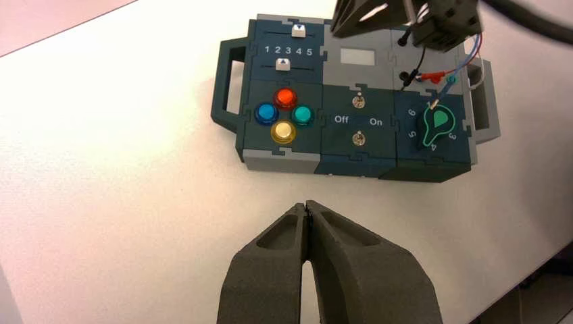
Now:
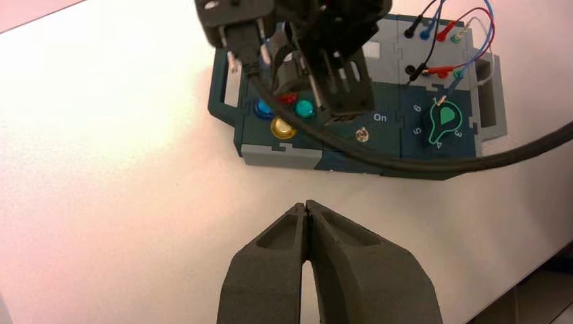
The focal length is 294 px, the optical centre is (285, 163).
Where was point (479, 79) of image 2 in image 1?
[471, 83]
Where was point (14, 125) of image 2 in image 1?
[28, 135]
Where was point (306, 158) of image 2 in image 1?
[305, 162]
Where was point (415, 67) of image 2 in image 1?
[409, 73]
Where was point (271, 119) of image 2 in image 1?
[271, 124]
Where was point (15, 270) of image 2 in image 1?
[26, 273]
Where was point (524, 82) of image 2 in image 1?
[518, 86]
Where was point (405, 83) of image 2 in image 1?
[399, 89]
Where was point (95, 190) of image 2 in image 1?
[103, 196]
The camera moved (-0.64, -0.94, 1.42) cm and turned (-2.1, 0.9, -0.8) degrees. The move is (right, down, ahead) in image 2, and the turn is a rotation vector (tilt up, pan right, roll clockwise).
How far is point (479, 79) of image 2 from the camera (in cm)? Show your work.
In image 1: (471, 83)
Lens distortion: small
Without the rotation = (471, 83) rotated by (2.1, -0.9, 0.8) degrees = (468, 75)
Parallax in x = 468 - 479 = -11 px
Pixels from centre = 468 - 285 = 183 px
Depth = (focal length * move right - pixels from centre * move ahead) / parallax = (294 * (-0.64) - 183 * 1.42) / (-11) = (-188.16 - 259.86) / (-11) = -448.02 / (-11) = 40.7 cm
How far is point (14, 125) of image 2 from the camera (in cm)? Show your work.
In image 1: (28, 135)
Lens distortion: small
Without the rotation = (28, 135) rotated by (2.1, -0.9, 0.8) degrees = (19, 120)
Parallax in x = 19 - 14 = 5 px, too small to triangulate
Estimated depth: about 42.9 cm
